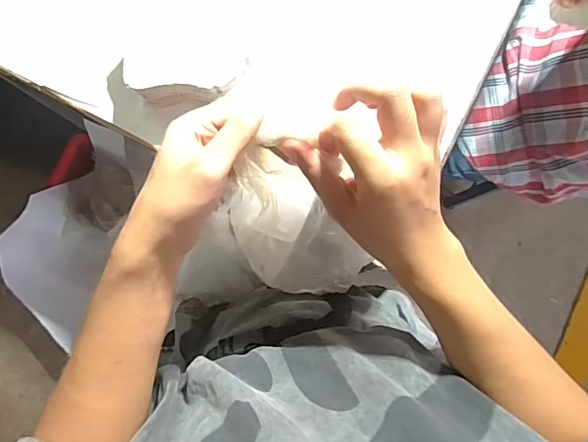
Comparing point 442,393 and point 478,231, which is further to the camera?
point 478,231

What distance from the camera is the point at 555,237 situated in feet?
4.961

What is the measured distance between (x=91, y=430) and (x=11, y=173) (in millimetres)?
1341

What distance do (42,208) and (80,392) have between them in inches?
42.19

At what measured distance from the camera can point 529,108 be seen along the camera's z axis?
2.436 ft

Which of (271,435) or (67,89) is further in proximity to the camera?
(67,89)

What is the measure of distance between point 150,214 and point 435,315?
22.3 centimetres

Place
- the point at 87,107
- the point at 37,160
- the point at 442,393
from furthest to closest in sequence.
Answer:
the point at 37,160 → the point at 87,107 → the point at 442,393

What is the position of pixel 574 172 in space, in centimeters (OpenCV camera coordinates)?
(42.8, -8.0, 73.4)

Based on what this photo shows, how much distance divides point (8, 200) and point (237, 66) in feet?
4.201

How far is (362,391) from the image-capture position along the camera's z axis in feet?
1.104

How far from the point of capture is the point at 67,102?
536 mm

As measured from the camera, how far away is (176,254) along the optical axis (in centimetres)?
31.9

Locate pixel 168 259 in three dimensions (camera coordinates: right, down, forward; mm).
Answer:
(-91, 27, 317)

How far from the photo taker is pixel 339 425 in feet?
1.021

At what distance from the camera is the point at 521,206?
145.8 cm

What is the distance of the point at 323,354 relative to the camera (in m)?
0.379

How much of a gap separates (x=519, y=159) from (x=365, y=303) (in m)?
0.453

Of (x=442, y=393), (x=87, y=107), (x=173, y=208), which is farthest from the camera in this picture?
(x=87, y=107)

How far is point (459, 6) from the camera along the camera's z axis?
0.572 m

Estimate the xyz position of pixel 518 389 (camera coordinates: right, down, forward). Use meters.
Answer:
(0.161, 0.120, 0.359)

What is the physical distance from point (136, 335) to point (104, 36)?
1.403 ft
